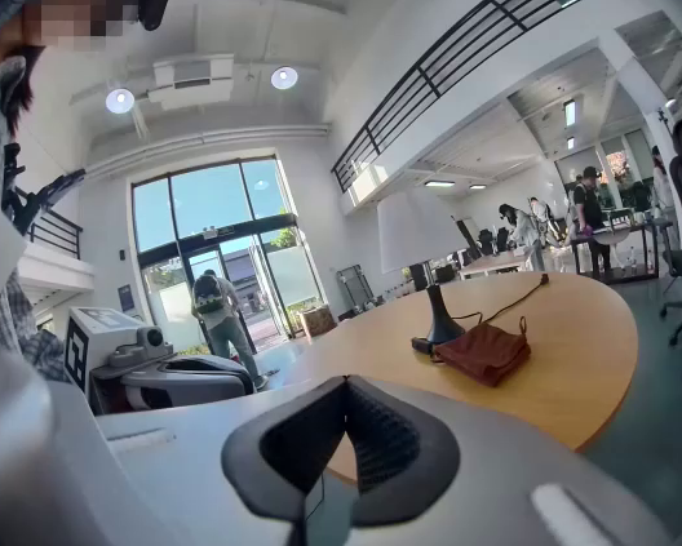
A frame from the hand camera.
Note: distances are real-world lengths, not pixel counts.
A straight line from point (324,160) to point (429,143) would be 2.98 m long.
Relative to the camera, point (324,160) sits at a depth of 4.58 m.
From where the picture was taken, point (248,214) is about 3.93 m away.
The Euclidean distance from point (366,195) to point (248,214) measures 2.50 m.
